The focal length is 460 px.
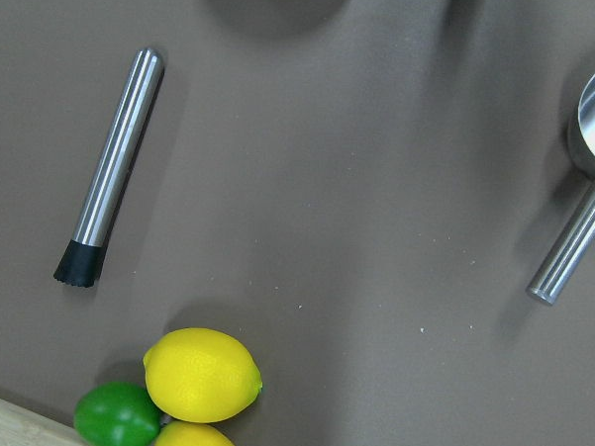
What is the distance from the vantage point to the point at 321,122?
14.84 inches

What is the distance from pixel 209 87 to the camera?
0.391 metres

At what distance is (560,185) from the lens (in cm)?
35.0

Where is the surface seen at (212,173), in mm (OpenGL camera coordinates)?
(-72, 42, -388)

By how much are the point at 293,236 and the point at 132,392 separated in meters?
0.177

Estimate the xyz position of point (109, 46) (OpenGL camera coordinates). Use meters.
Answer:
(-0.167, 0.156, -0.404)

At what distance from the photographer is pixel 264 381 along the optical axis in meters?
0.377

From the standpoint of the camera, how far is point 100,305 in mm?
398

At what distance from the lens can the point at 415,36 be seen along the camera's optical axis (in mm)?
369

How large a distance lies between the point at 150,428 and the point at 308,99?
11.40 inches

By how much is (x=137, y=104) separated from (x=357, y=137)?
0.185 m

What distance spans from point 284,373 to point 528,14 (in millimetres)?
345

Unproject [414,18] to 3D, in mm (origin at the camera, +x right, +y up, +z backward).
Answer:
(94, 165, -369)

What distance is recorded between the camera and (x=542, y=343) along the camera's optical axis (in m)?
0.349

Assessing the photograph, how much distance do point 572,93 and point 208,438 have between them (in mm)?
381

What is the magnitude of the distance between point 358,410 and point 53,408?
0.872 ft

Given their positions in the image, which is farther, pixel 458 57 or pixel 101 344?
pixel 101 344

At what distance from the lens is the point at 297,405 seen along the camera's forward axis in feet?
1.222

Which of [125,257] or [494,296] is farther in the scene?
[125,257]

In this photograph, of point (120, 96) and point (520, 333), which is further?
point (120, 96)

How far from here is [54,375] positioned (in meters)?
0.401
